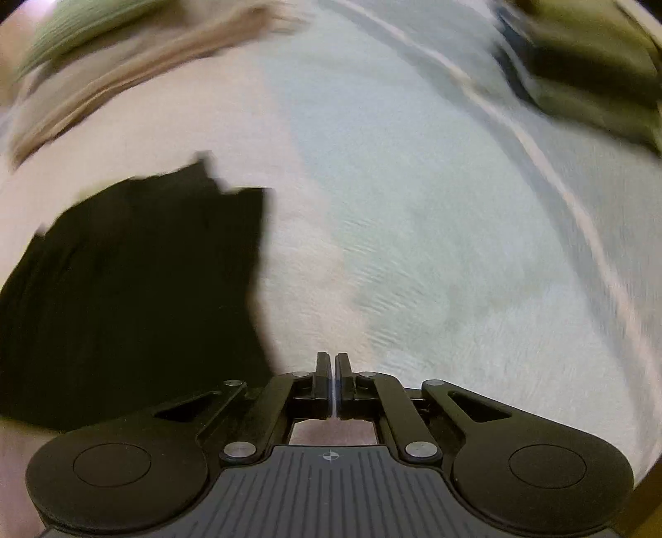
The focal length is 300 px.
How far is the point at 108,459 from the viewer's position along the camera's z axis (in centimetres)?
4.5

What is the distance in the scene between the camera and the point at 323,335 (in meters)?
0.189

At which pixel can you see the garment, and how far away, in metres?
(137, 289), 0.207 metres

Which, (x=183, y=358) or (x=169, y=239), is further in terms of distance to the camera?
(x=169, y=239)

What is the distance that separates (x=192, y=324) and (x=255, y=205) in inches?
4.09

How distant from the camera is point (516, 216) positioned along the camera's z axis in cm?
21.2

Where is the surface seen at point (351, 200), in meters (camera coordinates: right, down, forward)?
(0.024, -0.064, 0.228)

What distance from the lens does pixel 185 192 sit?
0.244 meters

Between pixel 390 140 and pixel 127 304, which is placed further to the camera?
pixel 390 140

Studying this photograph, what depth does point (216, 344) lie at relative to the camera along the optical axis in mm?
187

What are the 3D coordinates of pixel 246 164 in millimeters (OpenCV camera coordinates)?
(-67, -108, 257)

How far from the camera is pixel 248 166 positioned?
0.255 m

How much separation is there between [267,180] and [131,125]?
26.2cm

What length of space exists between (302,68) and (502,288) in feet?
1.125

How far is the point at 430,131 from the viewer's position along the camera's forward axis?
257 millimetres

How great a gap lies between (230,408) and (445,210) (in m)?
0.207

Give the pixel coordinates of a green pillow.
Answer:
[86,25]

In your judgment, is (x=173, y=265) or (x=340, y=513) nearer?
(x=340, y=513)

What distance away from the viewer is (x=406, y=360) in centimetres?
17.9
